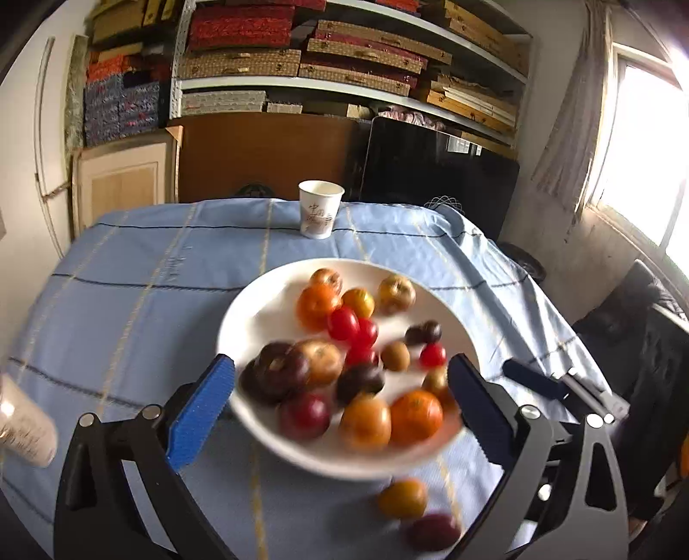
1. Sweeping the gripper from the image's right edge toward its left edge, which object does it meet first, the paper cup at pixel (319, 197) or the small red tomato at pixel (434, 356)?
the small red tomato
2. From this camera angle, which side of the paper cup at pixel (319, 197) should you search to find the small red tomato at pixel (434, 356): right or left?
right
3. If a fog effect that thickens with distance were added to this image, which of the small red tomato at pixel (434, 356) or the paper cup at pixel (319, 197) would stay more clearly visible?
the small red tomato
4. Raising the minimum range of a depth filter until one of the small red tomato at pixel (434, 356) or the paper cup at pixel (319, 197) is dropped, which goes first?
the small red tomato
